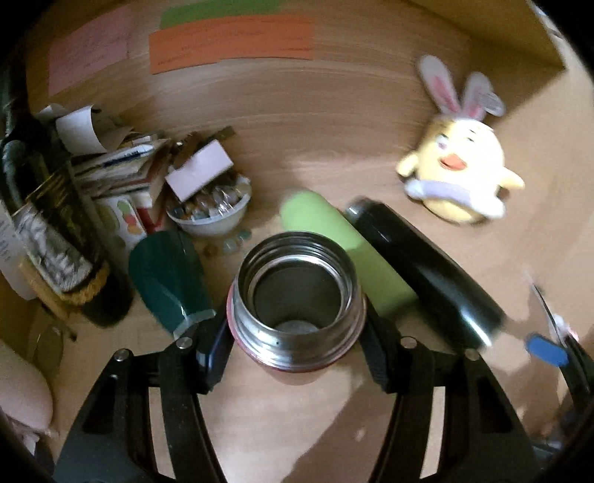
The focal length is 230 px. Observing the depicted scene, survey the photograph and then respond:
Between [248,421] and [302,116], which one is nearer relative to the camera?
[248,421]

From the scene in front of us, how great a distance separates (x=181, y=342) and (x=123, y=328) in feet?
0.615

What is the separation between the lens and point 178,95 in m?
0.220

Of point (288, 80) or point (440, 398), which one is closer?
point (440, 398)

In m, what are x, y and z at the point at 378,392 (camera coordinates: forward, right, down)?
(0.155, 0.069, 0.131)

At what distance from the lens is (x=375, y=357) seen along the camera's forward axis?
0.077 m

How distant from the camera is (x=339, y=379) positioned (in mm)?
167

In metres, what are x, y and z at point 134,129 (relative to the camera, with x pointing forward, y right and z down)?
(0.224, -0.223, -0.152)

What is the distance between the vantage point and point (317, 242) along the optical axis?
9.2cm

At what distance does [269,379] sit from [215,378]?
0.379 ft

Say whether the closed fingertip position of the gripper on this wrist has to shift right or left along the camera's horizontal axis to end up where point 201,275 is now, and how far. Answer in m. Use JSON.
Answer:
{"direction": "left", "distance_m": 0.085}

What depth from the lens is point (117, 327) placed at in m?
0.178

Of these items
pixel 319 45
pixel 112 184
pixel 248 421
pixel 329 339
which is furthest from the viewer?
pixel 319 45

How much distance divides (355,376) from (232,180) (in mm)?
257

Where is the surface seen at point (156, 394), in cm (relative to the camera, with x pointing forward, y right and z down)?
(13.9, -12.6, 13.7)

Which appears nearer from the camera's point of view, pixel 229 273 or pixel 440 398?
pixel 440 398

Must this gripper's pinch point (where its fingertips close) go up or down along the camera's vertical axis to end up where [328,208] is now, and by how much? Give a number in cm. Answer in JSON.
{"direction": "up", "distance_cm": 6.9}

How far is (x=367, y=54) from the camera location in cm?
23.9

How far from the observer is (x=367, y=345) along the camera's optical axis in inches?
3.48

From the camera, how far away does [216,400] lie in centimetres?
14.6

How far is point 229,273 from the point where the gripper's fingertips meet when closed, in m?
0.142

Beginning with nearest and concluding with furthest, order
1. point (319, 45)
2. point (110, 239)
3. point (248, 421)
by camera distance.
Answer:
point (248, 421), point (110, 239), point (319, 45)

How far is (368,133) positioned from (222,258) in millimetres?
296

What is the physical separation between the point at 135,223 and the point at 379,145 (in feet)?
1.252

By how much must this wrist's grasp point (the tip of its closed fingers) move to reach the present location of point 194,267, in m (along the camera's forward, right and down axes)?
(0.055, -0.091, -0.011)

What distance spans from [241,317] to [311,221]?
158 mm

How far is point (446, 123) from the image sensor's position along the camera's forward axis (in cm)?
27.1
